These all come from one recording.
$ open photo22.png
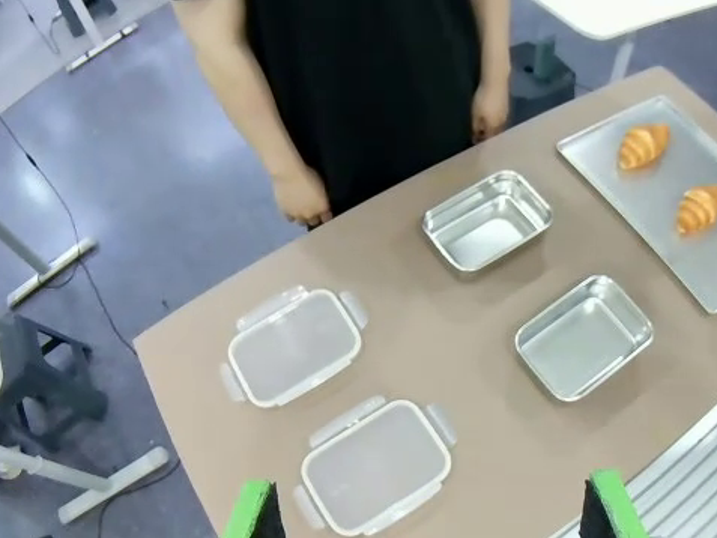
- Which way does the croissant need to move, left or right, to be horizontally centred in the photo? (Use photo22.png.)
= left
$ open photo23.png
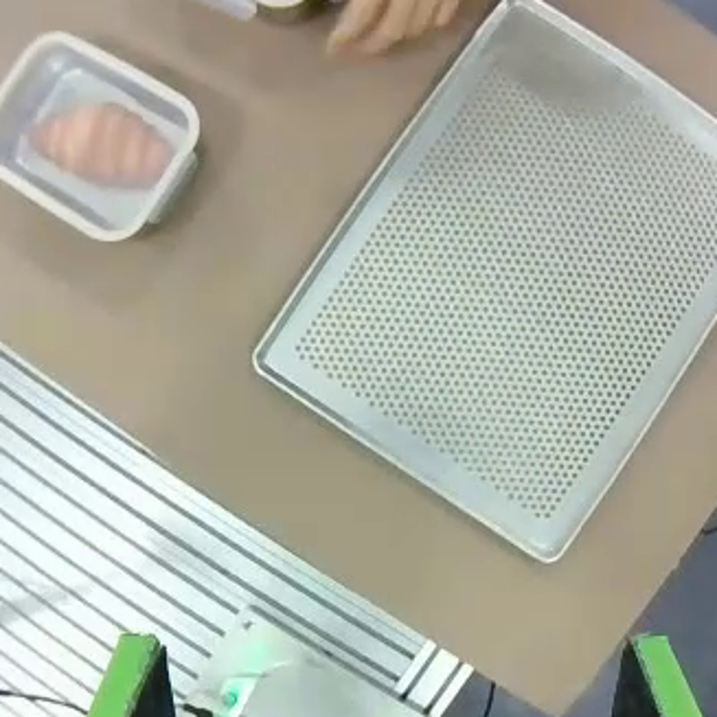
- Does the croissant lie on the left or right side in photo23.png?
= left
